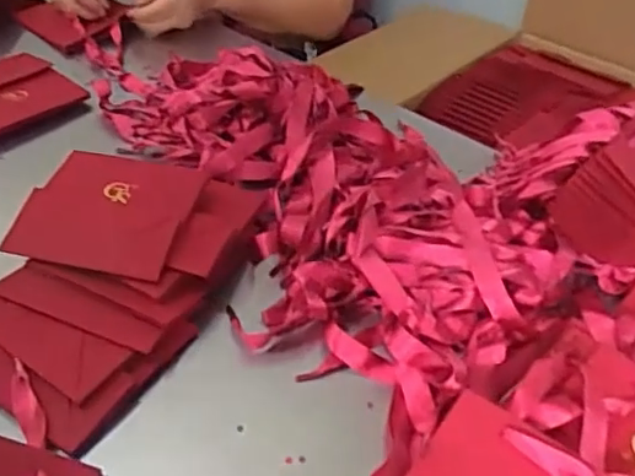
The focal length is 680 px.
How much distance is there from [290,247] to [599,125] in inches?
11.76

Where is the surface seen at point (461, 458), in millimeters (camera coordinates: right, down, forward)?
(97, 150, 471)

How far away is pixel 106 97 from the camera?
789 mm

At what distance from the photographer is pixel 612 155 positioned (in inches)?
24.02

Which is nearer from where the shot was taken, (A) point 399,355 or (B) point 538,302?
(A) point 399,355

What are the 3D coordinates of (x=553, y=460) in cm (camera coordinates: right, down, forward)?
(15.5, 14.7, 46.0)

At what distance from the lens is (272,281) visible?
617mm

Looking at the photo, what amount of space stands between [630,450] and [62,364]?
40.9cm

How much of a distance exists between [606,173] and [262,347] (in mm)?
335

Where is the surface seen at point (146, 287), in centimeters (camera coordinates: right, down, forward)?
(-13.6, 4.0, 54.0)

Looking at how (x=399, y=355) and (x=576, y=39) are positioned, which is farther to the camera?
(x=576, y=39)

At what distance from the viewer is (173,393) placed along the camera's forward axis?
0.518 meters

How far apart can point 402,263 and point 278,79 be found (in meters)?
0.274

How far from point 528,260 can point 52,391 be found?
407mm

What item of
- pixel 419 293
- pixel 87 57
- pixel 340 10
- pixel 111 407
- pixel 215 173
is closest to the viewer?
pixel 111 407

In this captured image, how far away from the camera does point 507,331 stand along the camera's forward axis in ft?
1.855

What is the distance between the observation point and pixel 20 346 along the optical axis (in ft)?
1.669

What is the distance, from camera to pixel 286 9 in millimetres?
1038

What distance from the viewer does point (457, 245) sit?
0.602 m

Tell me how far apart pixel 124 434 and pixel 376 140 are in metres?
0.381

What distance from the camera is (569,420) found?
1.594ft

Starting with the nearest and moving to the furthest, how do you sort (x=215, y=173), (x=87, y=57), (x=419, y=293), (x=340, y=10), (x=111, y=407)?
(x=111, y=407)
(x=419, y=293)
(x=215, y=173)
(x=87, y=57)
(x=340, y=10)

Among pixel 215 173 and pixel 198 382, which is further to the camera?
pixel 215 173
